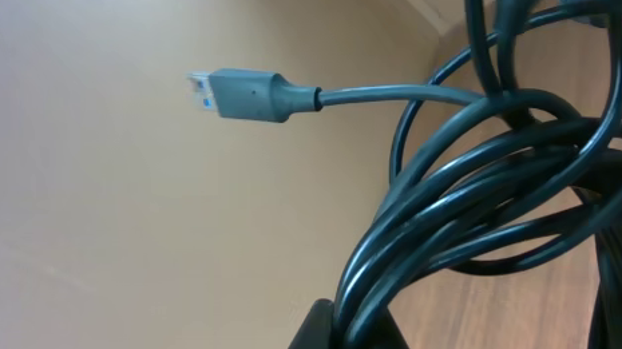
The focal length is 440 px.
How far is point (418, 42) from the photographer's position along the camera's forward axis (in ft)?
3.029

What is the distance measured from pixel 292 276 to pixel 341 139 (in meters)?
0.253

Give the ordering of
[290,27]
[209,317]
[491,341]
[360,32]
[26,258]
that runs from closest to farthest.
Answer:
[491,341] < [26,258] < [209,317] < [290,27] < [360,32]

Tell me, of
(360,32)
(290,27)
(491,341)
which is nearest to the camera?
(491,341)

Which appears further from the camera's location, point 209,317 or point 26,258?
point 209,317

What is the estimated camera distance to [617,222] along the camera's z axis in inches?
3.55

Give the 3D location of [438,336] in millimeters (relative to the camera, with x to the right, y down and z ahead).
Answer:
(151, 193, 505)

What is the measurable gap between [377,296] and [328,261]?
0.637m

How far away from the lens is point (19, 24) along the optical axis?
0.570m

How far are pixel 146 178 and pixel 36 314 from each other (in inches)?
7.70

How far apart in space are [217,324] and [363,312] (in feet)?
1.878

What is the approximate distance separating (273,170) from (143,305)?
26.1cm

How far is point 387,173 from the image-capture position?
2.639ft

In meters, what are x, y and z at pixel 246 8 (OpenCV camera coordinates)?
(-0.106, -0.277, 0.733)

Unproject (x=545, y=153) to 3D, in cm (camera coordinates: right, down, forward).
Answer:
(4.9, -0.5, 8.7)

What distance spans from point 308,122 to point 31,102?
383 millimetres

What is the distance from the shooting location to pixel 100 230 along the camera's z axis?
564mm

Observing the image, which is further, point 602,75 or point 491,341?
point 602,75

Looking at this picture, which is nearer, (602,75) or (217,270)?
(602,75)

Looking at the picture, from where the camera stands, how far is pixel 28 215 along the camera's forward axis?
533 millimetres

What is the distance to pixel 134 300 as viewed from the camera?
56.6 cm

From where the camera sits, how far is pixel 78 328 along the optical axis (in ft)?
1.744

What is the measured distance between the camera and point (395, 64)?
0.875 meters
